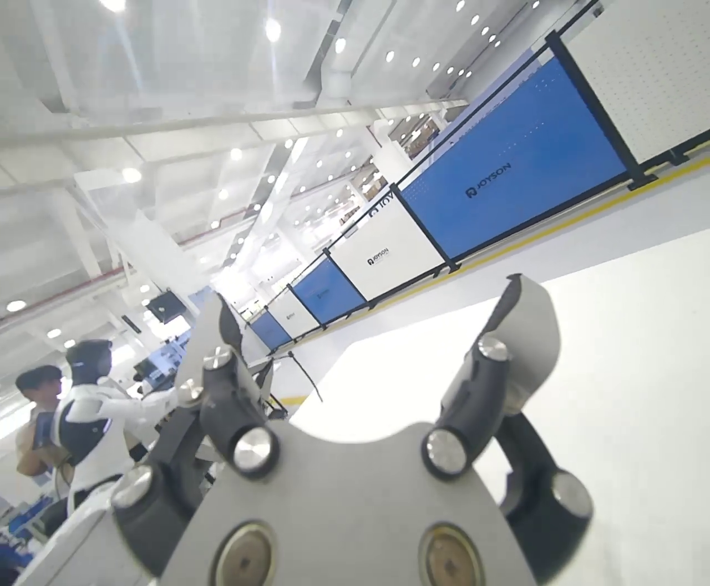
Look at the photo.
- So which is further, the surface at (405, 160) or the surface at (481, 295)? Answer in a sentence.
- The more distant is the surface at (405, 160).
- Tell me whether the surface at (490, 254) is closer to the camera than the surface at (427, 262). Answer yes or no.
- Yes.
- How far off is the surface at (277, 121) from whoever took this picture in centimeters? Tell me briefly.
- Estimated at 535 centimeters.
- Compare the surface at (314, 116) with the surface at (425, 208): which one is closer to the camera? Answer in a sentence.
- It's the surface at (425, 208).
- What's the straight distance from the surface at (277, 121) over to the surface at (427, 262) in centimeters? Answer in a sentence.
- I get 480 centimeters.
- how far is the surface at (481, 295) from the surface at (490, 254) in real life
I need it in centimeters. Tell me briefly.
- Estimated: 69 centimeters.
